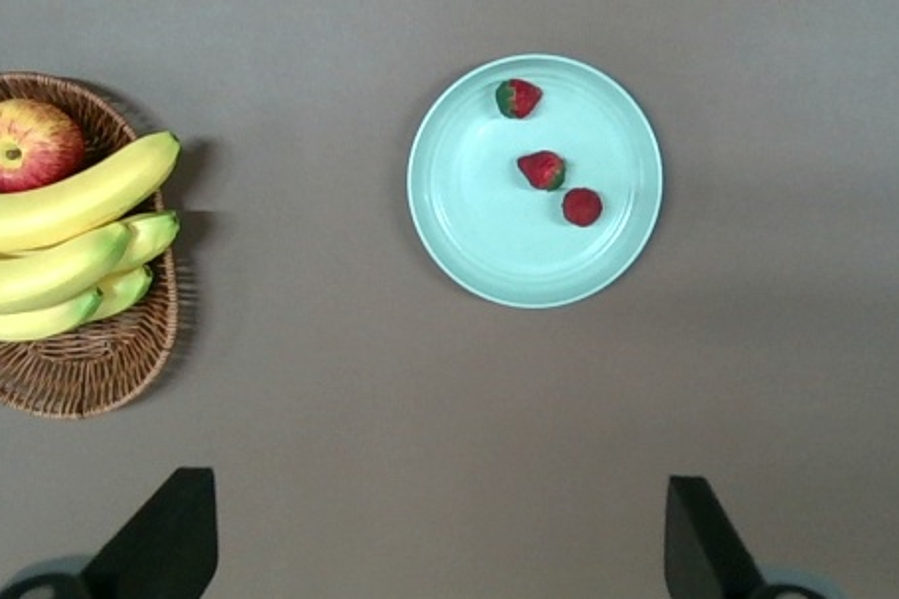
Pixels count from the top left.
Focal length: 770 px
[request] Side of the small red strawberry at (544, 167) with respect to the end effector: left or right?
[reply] Right
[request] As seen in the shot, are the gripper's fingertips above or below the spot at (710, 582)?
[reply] Above
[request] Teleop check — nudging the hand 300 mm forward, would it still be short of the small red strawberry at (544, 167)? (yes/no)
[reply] Yes
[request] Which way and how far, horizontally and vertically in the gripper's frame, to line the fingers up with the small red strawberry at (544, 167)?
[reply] Right 51 mm and up 73 mm
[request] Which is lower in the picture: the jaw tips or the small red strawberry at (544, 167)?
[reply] The jaw tips
